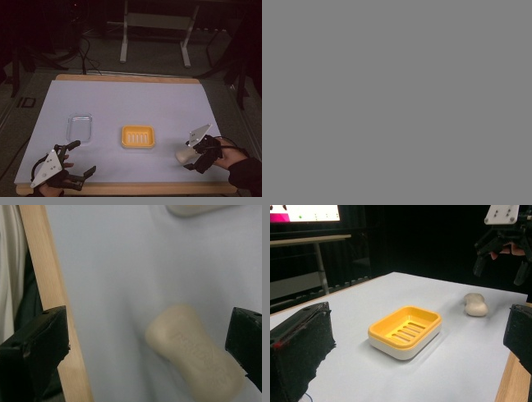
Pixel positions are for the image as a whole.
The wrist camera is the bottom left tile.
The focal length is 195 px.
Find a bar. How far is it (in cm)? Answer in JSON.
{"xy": [195, 355], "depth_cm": 15.6}
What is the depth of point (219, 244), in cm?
20.1
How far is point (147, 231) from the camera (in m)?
0.20
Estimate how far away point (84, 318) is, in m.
0.19
